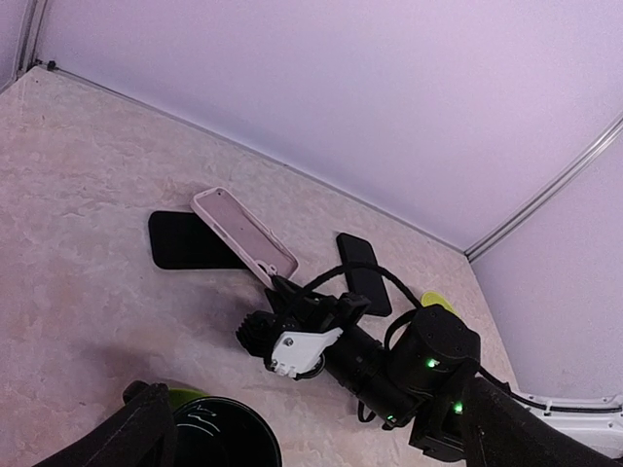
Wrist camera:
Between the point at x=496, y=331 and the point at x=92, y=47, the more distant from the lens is the point at x=496, y=331.
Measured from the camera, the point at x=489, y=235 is 935 mm away.
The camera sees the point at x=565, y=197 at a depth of 776 mm.
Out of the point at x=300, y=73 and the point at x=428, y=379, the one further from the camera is the point at x=300, y=73.
